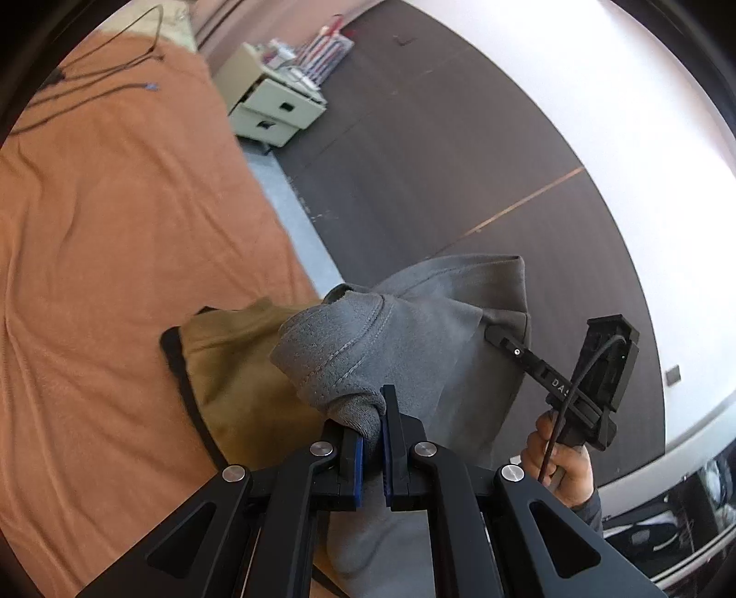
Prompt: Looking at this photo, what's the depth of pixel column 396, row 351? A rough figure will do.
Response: 0.12 metres

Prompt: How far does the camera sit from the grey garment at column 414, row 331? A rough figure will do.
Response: 0.14 metres

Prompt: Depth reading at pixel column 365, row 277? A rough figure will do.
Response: 1.19 metres

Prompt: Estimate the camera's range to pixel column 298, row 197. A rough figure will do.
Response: 1.23 metres

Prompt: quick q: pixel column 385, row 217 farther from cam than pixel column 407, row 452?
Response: yes

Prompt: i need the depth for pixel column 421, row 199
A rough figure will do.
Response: 1.02 metres

